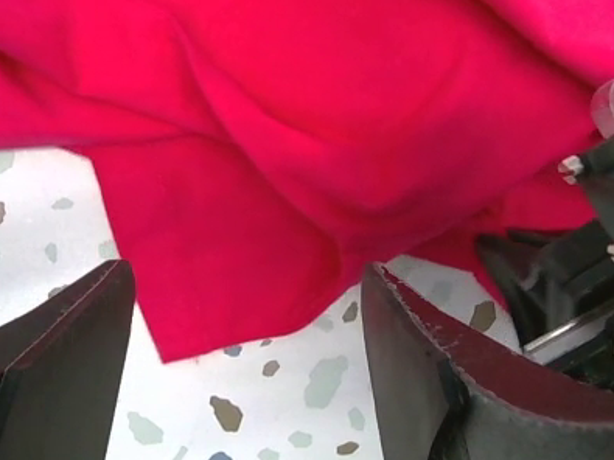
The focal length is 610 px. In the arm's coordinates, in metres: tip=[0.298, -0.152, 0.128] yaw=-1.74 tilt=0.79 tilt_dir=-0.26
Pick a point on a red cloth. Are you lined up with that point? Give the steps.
Red cloth: at (311, 75)
Spot straight below the gripper: (232, 216)
Offset right in the picture ≈ 0.033 m
Offset up in the picture ≈ 0.060 m
Picture right, in the arm's axes = (cos(yaw), sin(yaw)) = (cos(-1.74), sin(-1.74)) = (-0.168, -0.986)
Picture up, in the arm's axes = (-sin(yaw), cos(yaw)) = (0.986, -0.168)
Move = offset right × picture right + offset up × picture up = 0.033 × (-0.168, -0.986) + 0.060 × (0.986, -0.168) = (0.054, -0.043) m
Goal = tip + move = (0.298, -0.152) + (0.054, -0.043) = (0.352, -0.195) m
Length of the move = √(0.054² + (-0.043)²) = 0.069 m
Lined up (within 0.02 m)? 0.069 ≥ 0.02, so no
